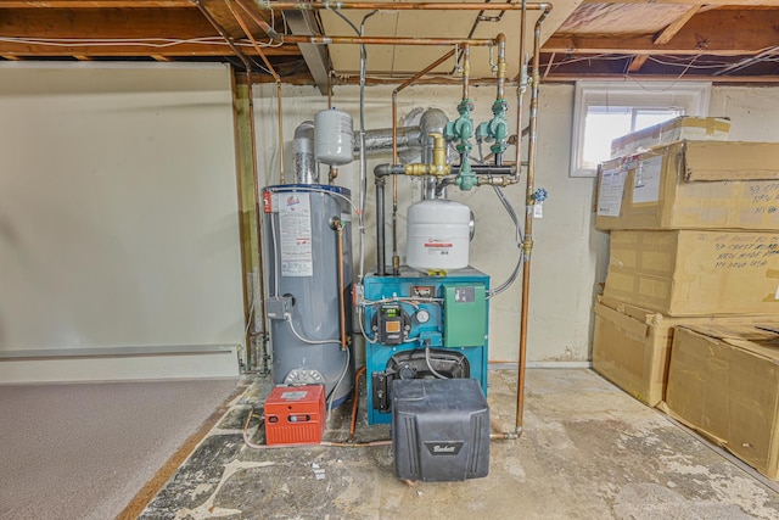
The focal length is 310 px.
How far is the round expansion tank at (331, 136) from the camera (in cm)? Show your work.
Opposite edges: (333, 108), (333, 165)
Actual size ~ 32.2 cm
Apparent size = 165 - 108 = 57 px
Depth = focal length * actual size / apparent size = 310 * 32.2 / 57 = 175.1 cm
